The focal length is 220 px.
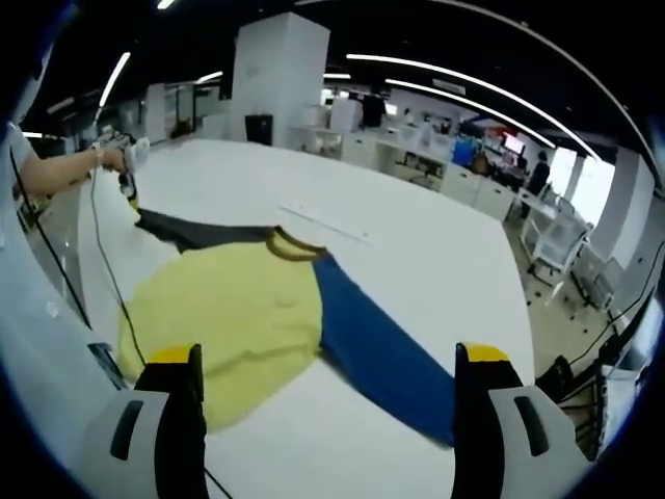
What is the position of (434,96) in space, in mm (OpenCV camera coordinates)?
(2919, -4243, 4410)

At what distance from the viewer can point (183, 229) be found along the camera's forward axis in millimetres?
477

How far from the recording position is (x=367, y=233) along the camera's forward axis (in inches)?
21.82

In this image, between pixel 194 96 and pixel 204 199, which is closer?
pixel 204 199

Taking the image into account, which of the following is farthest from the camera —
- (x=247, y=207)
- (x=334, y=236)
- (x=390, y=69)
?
(x=390, y=69)

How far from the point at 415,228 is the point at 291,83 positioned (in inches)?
113.85

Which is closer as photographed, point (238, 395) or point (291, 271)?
point (238, 395)

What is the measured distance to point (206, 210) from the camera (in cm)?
56.3

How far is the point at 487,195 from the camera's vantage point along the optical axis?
173.5cm

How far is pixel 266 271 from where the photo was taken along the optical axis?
1.315 feet

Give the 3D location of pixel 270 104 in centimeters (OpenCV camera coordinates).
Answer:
(-77.0, -195.9, 240.5)

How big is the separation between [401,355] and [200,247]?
1.461 feet

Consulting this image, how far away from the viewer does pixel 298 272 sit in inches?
16.08

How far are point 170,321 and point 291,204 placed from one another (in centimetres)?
46.3

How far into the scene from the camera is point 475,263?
0.509 m

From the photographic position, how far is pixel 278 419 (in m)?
0.203

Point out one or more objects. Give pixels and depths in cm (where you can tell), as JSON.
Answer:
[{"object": "blue sleeve", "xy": [379, 359], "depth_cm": 28.2}, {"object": "dark grey sleeve", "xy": [187, 231], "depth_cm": 47.2}, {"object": "white table", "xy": [416, 260], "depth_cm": 48.8}, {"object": "white pillar", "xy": [278, 78], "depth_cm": 216.1}, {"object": "brown collar", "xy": [294, 245], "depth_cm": 46.7}, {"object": "black cable", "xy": [105, 260]}]

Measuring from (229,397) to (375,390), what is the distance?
189 millimetres
